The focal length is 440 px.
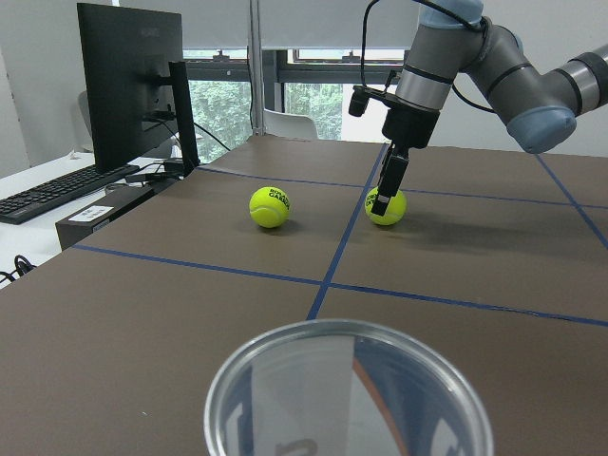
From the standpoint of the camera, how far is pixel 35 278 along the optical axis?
0.59 metres

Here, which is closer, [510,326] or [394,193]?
[510,326]

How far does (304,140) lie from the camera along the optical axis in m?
1.30

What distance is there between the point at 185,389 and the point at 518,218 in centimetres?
63.6

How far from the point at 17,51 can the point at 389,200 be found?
6.487 feet

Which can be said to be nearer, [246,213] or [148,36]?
[246,213]

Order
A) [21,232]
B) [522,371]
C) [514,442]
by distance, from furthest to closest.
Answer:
[21,232], [522,371], [514,442]

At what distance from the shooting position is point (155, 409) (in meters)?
0.39

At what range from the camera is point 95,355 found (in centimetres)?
45.5

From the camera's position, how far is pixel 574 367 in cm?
44.1

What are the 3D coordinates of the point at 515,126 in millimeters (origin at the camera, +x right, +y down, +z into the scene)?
(302, -147, 630)

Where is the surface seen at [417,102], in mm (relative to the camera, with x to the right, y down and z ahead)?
(157, -177, 612)

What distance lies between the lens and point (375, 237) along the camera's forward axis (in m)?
0.71

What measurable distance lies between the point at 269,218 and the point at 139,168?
28.55 inches

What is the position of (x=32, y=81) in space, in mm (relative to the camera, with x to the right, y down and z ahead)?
(-1222, -670, 1978)

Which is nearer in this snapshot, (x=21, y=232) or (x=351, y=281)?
(x=351, y=281)

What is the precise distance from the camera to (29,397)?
1.318 ft

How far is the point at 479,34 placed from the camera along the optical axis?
587 mm

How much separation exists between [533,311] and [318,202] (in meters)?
0.43

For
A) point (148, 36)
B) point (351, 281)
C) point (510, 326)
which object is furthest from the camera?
point (148, 36)

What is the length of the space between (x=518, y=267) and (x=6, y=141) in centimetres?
219.5

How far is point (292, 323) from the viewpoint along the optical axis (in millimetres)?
474

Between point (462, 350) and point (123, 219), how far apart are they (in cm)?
59.1
